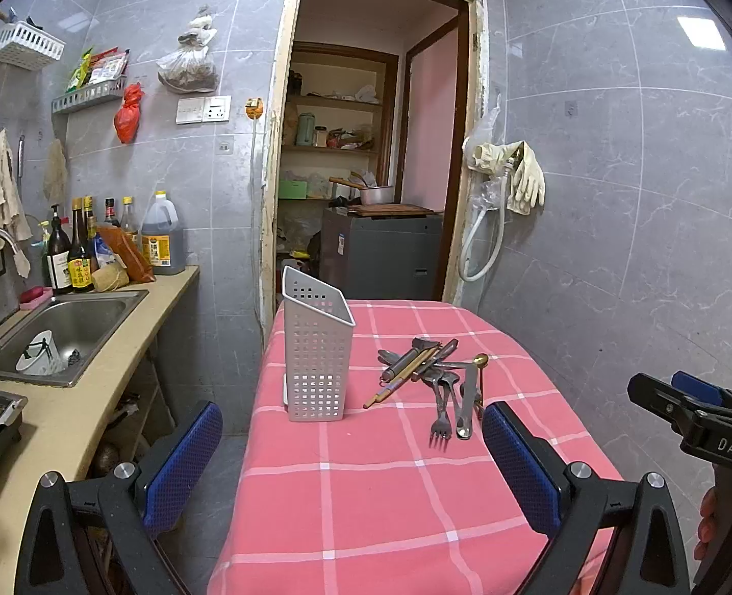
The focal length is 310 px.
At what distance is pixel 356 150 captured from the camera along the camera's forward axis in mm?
2147

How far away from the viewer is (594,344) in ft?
2.327

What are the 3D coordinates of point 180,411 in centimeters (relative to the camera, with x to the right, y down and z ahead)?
(-75.7, 45.9, 106.5)

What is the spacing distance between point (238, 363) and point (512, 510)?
1.042 m

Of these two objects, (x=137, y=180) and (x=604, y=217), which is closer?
(x=604, y=217)

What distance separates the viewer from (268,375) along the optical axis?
451 millimetres

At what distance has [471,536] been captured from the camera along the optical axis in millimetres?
210

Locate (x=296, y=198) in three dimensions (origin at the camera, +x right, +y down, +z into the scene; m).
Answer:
(-0.465, -0.669, 2.014)

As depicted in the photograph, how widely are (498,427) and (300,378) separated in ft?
0.926

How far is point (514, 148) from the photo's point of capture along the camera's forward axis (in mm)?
879

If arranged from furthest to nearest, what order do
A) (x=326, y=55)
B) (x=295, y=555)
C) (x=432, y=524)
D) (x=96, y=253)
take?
(x=326, y=55) → (x=96, y=253) → (x=432, y=524) → (x=295, y=555)

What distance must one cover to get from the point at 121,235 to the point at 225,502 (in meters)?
0.942

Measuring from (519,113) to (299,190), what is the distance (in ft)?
4.867

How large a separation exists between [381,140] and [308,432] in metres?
2.209

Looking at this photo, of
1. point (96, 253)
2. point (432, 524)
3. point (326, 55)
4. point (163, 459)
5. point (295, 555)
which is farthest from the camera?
point (326, 55)

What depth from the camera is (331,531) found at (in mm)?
217

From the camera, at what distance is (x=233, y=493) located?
36.03 inches

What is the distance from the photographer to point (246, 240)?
93.8 cm

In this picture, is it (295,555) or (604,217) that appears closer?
(295,555)

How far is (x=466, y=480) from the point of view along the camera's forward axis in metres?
0.284

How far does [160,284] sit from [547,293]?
3.810ft

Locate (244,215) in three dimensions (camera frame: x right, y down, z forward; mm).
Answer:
(-378, -262, 909)

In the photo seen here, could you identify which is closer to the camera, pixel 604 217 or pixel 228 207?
pixel 604 217
